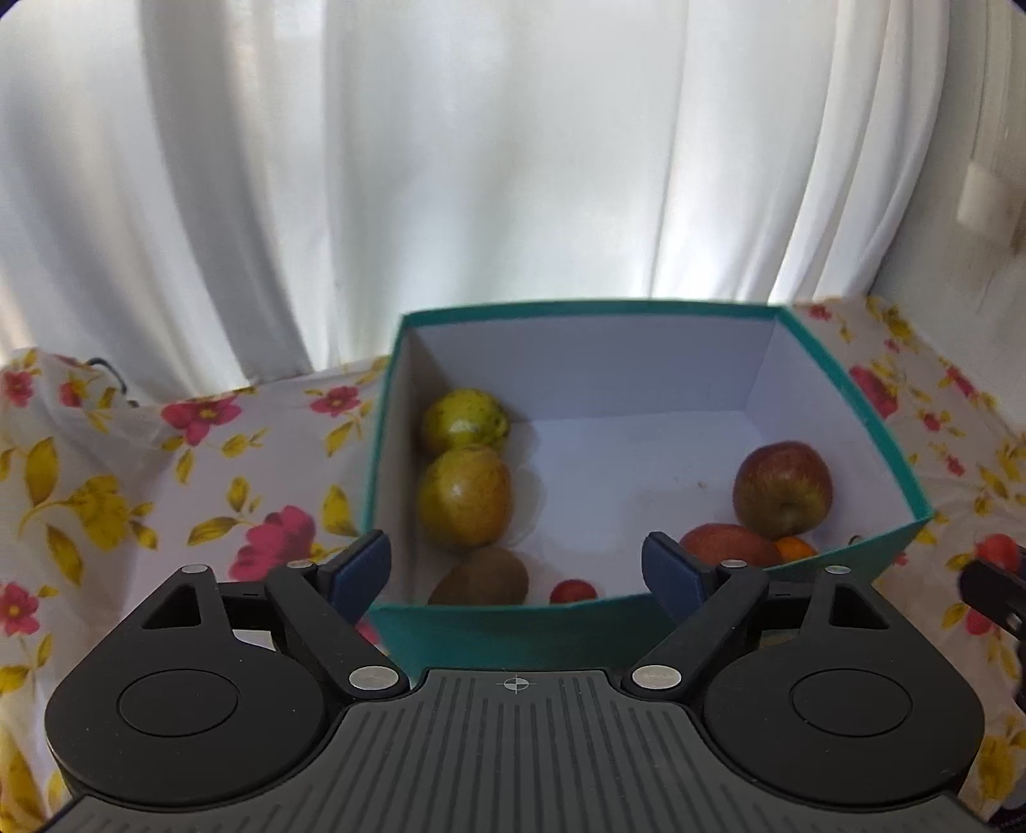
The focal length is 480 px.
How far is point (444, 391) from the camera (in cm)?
35.6
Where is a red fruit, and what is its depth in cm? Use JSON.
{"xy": [578, 585], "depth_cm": 27.2}
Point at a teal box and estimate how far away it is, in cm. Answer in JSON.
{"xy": [635, 406], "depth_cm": 38.4}
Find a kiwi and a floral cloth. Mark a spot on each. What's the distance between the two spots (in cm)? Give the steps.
Kiwi: pixel (489, 577), depth ≈ 25.1 cm
Floral cloth: pixel (247, 481), depth ≈ 34.4 cm
Offset in the image plane ≈ 20.5 cm
Depth offset = 34.4 − 25.1 = 9.3 cm
Distance = √(offset in the image plane² + depth offset²) = √(20.5² + 9.3²) = 22.5 cm
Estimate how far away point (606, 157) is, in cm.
36.9
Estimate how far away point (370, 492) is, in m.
0.21
